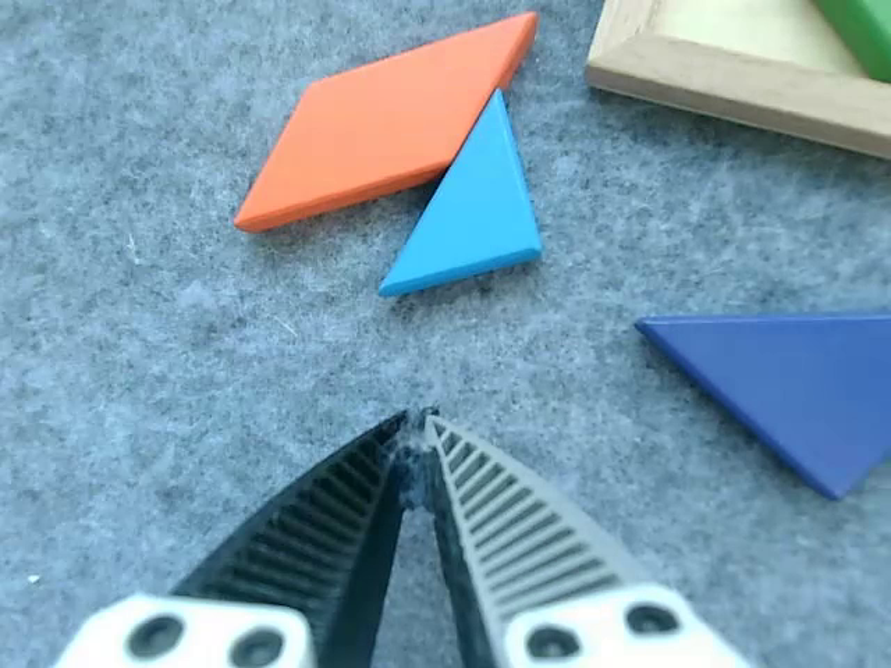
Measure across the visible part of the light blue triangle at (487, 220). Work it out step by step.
Physical size ≈ 2.5 cm
Opposite edges: (436, 190), (541, 252)
Size in pixels = sqrt((541 - 436)^2 + (252 - 190)^2) = 122 px
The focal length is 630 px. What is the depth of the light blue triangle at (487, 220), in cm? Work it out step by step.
Depth = focal length * physical size / size in pixels = 630 * 2.5 / 122 = 12.9 cm
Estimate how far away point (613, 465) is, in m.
0.127
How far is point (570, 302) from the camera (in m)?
0.130
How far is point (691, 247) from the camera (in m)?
0.127
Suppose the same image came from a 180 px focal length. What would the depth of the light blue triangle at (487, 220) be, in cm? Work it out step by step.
Depth = focal length * physical size / size in pixels = 180 * 2.5 / 122 = 3.7 cm
